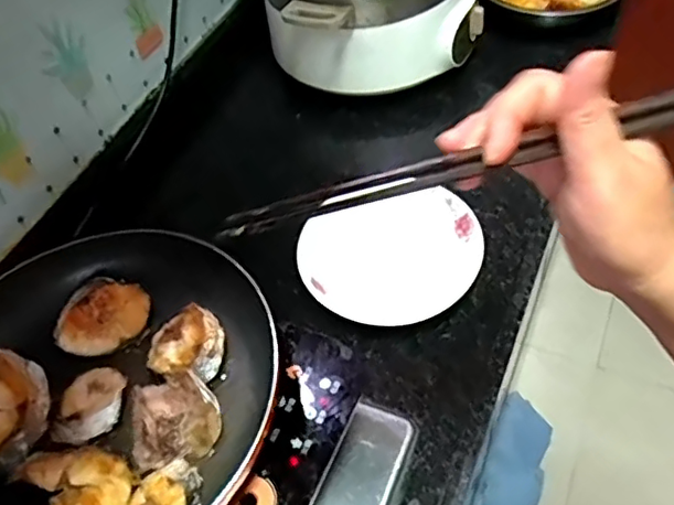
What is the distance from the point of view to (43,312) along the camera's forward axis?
55.0cm

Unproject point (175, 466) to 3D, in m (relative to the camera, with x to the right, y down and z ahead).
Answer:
(-0.114, 0.152, 0.453)

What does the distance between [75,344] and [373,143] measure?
0.464m

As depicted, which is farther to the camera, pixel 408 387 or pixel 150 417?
pixel 408 387

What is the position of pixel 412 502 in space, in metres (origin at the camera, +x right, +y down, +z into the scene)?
(0.065, 0.217, 0.549)

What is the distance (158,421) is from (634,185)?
0.366 m

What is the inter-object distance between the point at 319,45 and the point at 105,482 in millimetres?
571

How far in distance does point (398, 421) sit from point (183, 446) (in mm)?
203

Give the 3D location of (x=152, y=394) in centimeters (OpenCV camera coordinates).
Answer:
(-14.1, 10.9, 48.9)

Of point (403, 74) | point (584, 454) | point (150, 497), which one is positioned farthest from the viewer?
point (584, 454)

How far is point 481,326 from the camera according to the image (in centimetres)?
64.0

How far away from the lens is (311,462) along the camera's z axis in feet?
1.542

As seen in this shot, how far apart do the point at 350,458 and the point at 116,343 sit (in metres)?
0.226

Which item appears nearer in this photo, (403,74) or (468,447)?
(468,447)

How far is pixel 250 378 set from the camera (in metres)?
0.505

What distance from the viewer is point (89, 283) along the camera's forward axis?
55.9 centimetres

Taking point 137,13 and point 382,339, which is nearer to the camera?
point 382,339

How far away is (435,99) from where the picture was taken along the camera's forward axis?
0.852 metres

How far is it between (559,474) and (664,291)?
1.085 metres

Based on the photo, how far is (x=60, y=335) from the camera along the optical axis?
1.766 feet

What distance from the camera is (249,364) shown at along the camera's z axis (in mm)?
512

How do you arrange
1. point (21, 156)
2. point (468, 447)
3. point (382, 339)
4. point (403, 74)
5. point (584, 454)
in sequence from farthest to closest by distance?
point (584, 454) → point (403, 74) → point (21, 156) → point (382, 339) → point (468, 447)

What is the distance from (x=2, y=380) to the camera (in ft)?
1.656
